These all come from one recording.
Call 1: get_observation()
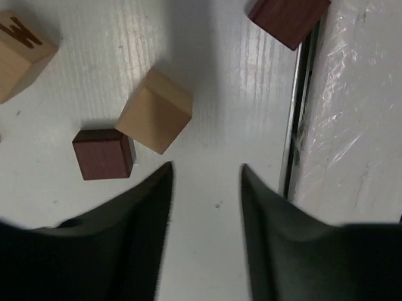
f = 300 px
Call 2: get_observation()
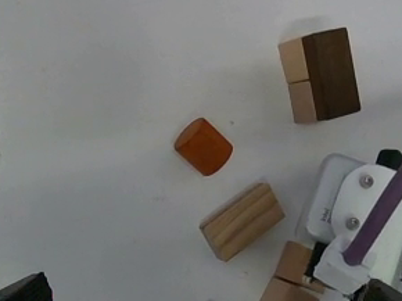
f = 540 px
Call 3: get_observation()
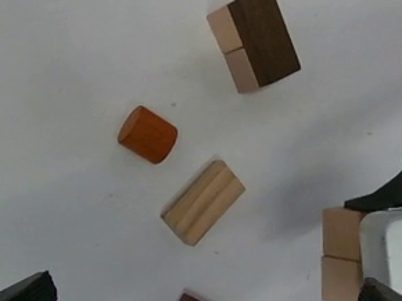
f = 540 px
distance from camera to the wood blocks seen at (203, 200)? ~0.387 meters.
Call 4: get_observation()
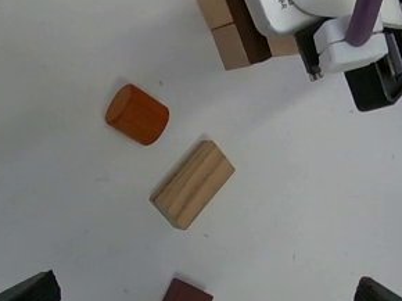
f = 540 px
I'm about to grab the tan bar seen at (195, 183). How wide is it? ~0.032 meters.
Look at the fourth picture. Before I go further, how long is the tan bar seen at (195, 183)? ~0.063 meters.
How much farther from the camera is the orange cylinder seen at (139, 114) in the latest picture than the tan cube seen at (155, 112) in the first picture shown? 0.182 meters.
